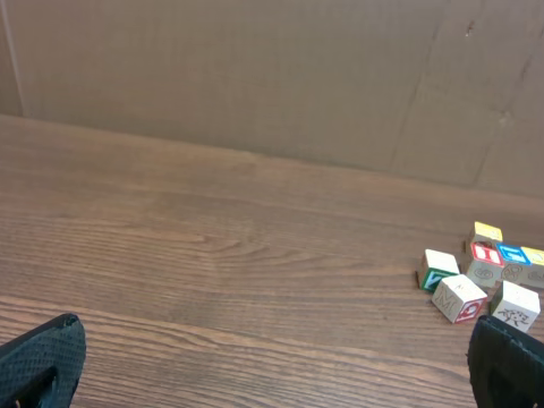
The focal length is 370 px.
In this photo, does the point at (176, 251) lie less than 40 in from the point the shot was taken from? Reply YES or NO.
YES
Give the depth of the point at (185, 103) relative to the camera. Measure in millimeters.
598 mm
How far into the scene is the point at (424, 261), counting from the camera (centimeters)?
37.8 cm
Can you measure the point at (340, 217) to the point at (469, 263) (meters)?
0.157 m
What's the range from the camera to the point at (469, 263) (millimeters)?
390 mm
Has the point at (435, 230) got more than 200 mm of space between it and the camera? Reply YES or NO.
YES
